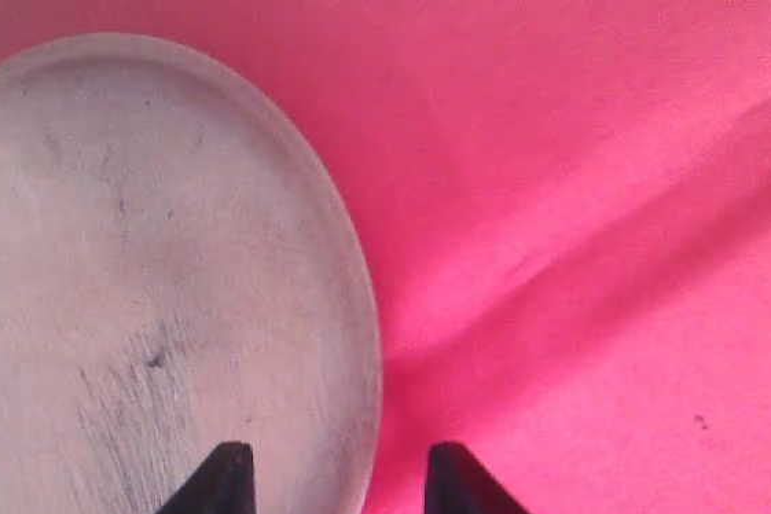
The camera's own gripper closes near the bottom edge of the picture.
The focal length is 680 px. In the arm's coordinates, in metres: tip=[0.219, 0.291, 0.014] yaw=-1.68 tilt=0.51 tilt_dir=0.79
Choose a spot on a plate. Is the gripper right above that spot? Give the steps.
Plate: pixel (136, 289)
Going straight down, the gripper lands at: (384, 462)
Error right in the image ≈ -0.064 m
Error up in the image ≈ 0.034 m
Image right, in the arm's axes = (cos(yaw), sin(yaw)) = (cos(-1.68), sin(-1.68)) = (-0.109, -0.994)
Image up, in the arm's axes = (-sin(yaw), cos(yaw)) = (0.994, -0.109)
Move = error right * image right + error up * image up = -0.064 * (-0.109, -0.994) + 0.034 * (0.994, -0.109) = (0.041, 0.060) m
Goal = tip + move = (0.219, 0.291) + (0.041, 0.060) = (0.260, 0.351) m
Length of the move = sqrt(0.041^2 + 0.060^2) = 0.073 m
Lined up (within 0.02 m)? 0.073 >= 0.02, so no
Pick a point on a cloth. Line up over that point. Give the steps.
Cloth: pixel (554, 171)
Going straight down, the gripper lands at: (384, 462)
Error right in the image ≈ 0.031 m
Error up in the image ≈ 0.060 m
Image right, in the arm's axes = (cos(yaw), sin(yaw)) = (cos(-1.68), sin(-1.68)) = (-0.109, -0.994)
Image up, in the arm's axes = (-sin(yaw), cos(yaw)) = (0.994, -0.109)
Move = error right * image right + error up * image up = 0.031 * (-0.109, -0.994) + 0.060 * (0.994, -0.109) = (0.056, -0.037) m
Goal = tip + move = (0.219, 0.291) + (0.056, -0.037) = (0.275, 0.254) m
Length of the move = sqrt(0.056^2 + (-0.037)^2) = 0.067 m
Lined up before the move (within 0.02 m)? 0.067 >= 0.02, so no
